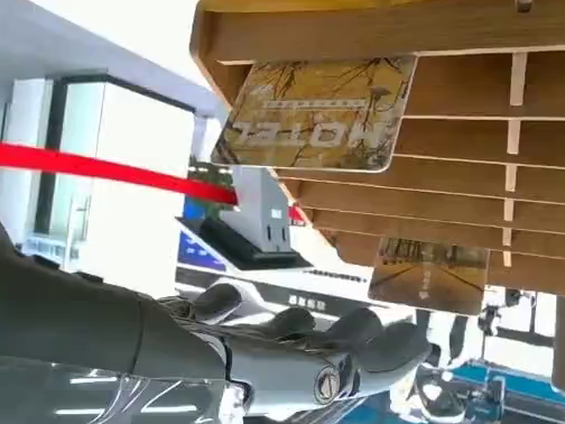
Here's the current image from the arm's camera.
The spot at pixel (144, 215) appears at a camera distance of 3715 millimeters.
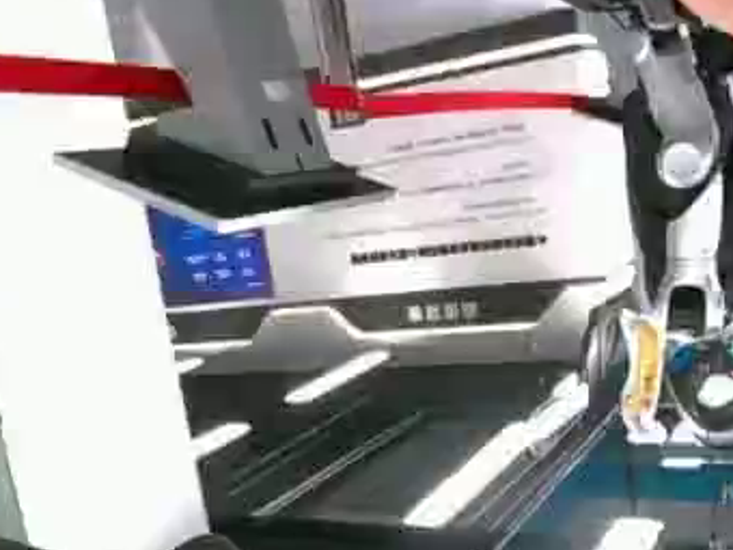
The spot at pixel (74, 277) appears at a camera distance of 3503 millimeters.
